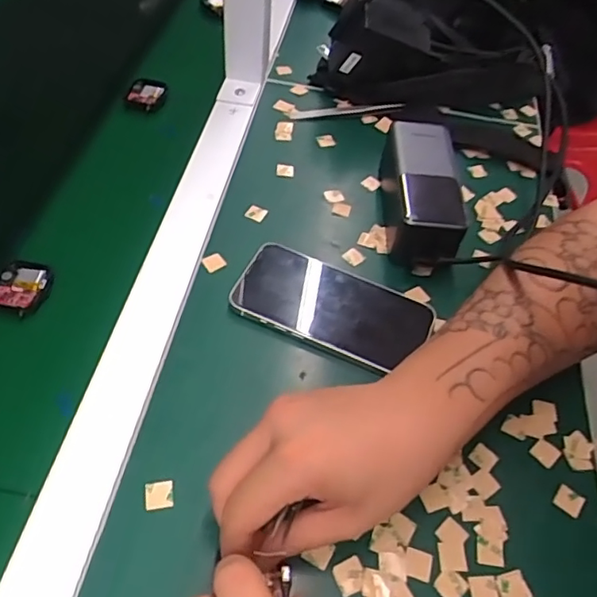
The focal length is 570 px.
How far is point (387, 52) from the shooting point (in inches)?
21.95

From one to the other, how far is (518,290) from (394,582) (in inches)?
7.54

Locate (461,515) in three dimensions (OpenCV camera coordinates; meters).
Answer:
(0.100, 0.132, 0.345)

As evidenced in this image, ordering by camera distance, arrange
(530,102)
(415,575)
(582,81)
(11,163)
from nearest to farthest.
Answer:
(415,575)
(530,102)
(11,163)
(582,81)

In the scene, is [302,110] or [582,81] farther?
[582,81]

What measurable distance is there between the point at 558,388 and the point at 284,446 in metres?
0.232

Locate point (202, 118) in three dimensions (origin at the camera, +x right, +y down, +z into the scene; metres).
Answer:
(-0.100, -0.187, 0.588)

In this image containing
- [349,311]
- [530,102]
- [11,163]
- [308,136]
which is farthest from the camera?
[11,163]

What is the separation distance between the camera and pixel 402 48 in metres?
0.553

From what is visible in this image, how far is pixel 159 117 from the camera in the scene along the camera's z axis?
0.579 m

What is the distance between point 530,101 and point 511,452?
1.416ft

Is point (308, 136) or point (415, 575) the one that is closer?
point (415, 575)

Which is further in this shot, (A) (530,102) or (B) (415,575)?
(A) (530,102)

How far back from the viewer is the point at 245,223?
48.7 cm

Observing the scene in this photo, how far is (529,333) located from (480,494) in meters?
0.106

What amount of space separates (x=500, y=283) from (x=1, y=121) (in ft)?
2.694

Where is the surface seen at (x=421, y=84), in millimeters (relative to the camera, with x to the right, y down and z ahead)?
(126, -219, 579)

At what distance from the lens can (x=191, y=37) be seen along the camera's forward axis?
0.733 metres

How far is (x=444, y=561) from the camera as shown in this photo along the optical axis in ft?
1.073

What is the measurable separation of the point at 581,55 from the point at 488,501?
113.2 centimetres

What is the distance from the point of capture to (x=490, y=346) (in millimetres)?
330

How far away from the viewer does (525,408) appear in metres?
0.395

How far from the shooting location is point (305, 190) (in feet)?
1.698
